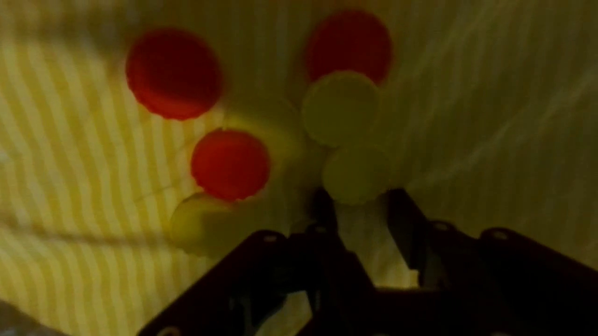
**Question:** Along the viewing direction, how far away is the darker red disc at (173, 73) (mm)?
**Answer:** Roughly 117 mm.

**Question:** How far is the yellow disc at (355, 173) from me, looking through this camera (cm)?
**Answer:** Roughly 14.2 cm.

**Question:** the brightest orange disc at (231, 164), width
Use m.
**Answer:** Roughly 0.030 m.

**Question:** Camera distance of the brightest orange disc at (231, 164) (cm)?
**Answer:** Roughly 13.3 cm.

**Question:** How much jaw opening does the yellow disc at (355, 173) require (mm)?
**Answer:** Roughly 29 mm.

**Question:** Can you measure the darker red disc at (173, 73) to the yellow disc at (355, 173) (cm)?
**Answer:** Roughly 7.9 cm.

